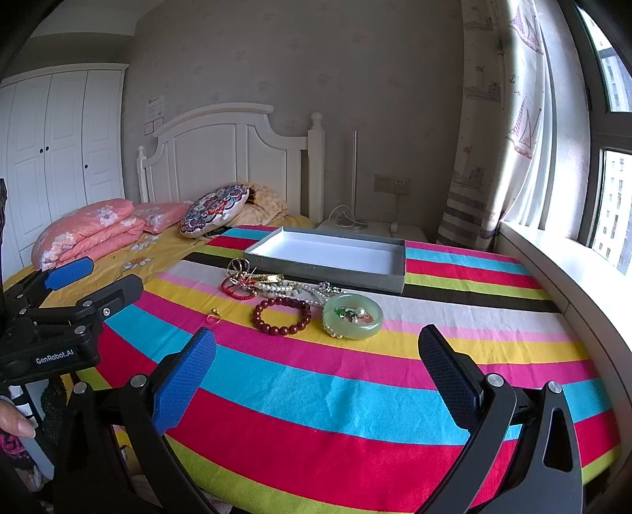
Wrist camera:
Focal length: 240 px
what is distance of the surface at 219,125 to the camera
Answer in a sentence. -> The distance between the lens and the surface at 219,125 is 48.7 inches.
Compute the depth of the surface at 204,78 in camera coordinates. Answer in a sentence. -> Looking through the camera, the surface at 204,78 is about 46.0 inches away.
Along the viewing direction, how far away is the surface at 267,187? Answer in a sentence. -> The distance between the lens and the surface at 267,187 is 51.3 inches.
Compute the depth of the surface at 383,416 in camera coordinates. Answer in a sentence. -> Looking through the camera, the surface at 383,416 is about 7.6 inches away.
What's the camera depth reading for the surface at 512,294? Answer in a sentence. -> The range from the camera to the surface at 512,294 is 14.2 inches.
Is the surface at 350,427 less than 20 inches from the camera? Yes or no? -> yes
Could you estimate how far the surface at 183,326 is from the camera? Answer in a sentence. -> The range from the camera to the surface at 183,326 is 11.9 inches.
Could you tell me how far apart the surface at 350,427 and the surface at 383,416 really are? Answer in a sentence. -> Taking depth into account, the surface at 350,427 and the surface at 383,416 are 1.3 inches apart.
